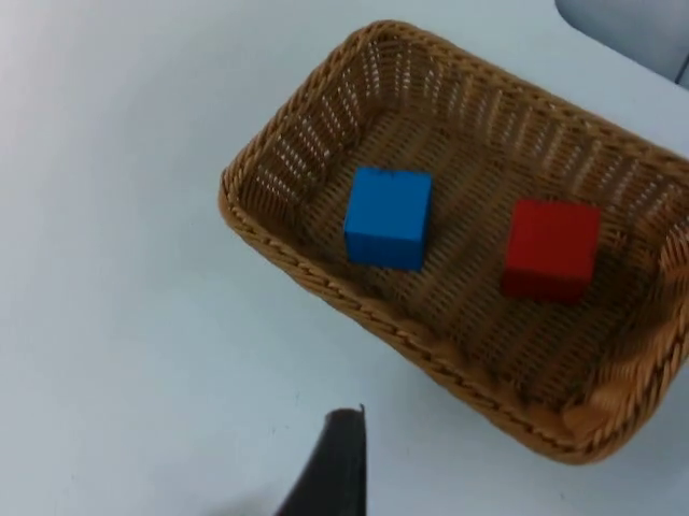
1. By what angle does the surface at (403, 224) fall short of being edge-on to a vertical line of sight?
88°
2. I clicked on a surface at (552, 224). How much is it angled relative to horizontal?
1°
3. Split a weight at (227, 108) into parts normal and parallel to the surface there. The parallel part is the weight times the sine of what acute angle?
0°
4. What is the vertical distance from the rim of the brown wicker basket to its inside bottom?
57 millimetres
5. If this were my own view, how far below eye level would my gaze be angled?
65°
